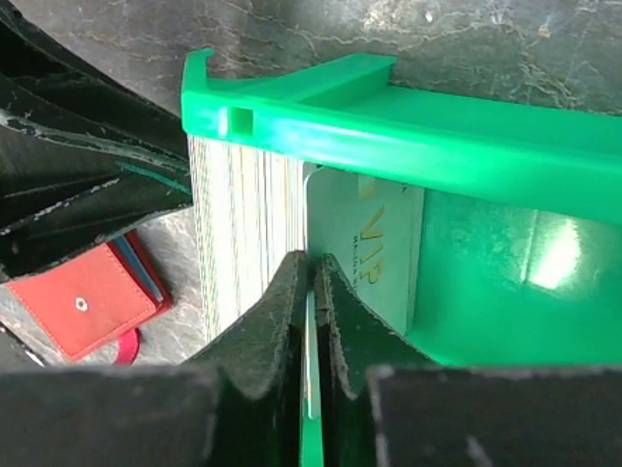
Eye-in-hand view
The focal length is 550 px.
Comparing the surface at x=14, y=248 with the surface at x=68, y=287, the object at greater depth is the surface at x=68, y=287.
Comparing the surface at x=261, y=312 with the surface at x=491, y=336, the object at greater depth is the surface at x=491, y=336.
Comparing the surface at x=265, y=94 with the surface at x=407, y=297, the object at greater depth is the surface at x=407, y=297.
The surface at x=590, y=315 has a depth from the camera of 17.9 cm.
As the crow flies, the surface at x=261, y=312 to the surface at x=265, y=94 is 5.5 cm.
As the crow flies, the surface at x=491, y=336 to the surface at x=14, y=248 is 16.9 cm.
